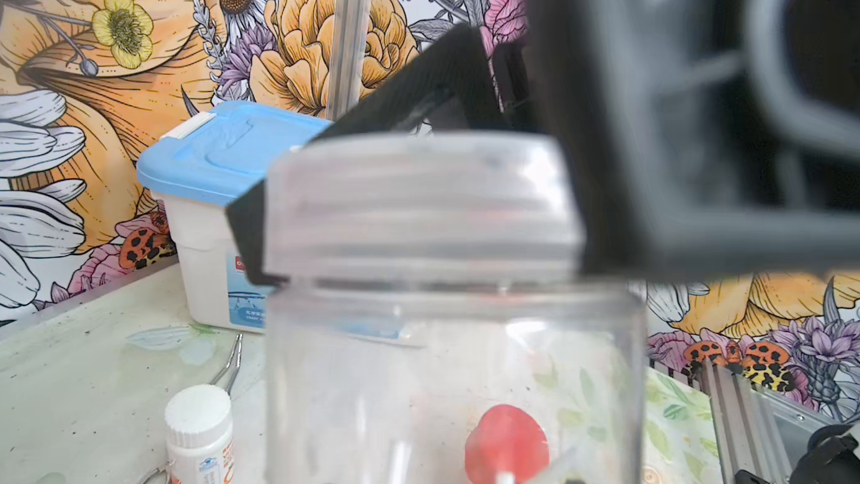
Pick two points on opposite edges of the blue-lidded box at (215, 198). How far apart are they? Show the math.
Physical span ≈ 23.5 cm
Endpoints: (186, 289), (246, 102)
Span in pixels = √((246 - 186)² + (289 - 102)²) = 196 px
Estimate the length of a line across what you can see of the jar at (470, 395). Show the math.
Physical span ≈ 5.9 cm
Endpoints: (269, 395), (642, 395)
Span in pixels = 642 - 269 = 373 px
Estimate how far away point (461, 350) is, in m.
0.057
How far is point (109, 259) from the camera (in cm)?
51.7
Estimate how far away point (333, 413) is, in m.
0.060
